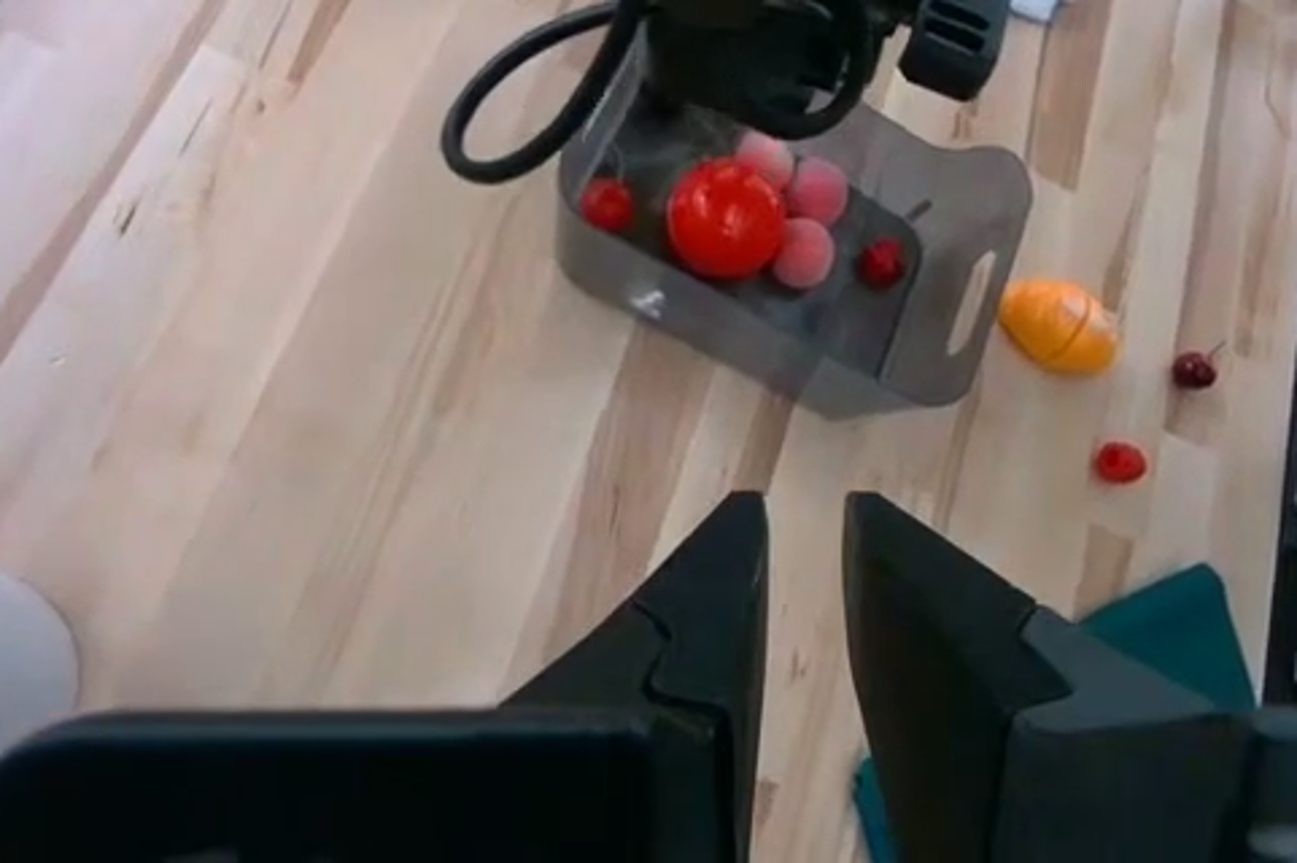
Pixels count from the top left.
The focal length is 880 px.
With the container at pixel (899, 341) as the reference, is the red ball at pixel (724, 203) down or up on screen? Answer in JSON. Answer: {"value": "up"}
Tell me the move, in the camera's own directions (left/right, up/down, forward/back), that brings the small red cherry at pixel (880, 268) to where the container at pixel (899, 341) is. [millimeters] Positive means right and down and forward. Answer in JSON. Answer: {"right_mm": 11, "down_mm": 37, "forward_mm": 6}
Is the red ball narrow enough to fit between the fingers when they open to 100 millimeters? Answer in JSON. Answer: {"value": true}
